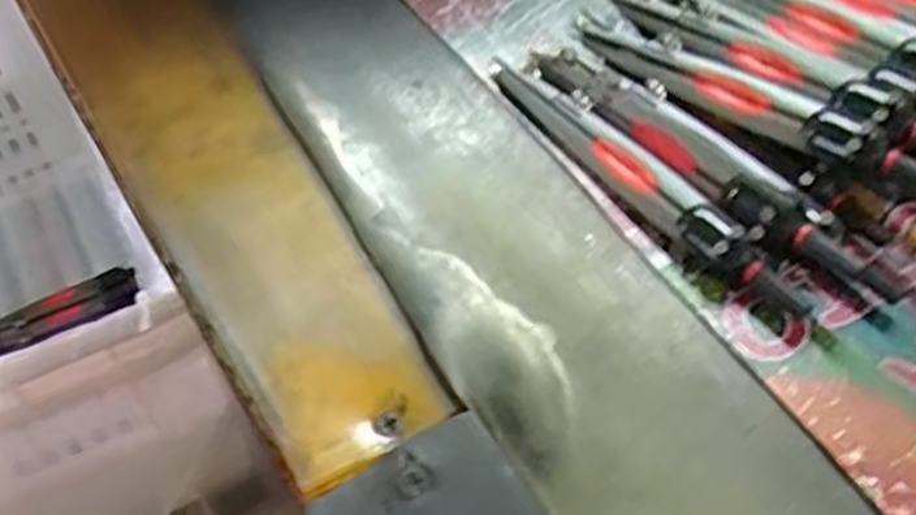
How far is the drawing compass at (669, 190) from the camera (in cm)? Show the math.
Edge pixels: (498, 64), (793, 315)
Actual span ≈ 11.7 cm
Span in the image = √((793 − 498)² + (315 − 64)²) = 387 px
Focal length ≈ 910 px
Distance = focal length × actual span / span in the image = 910 × 11.7 / 387 = 27.5 cm
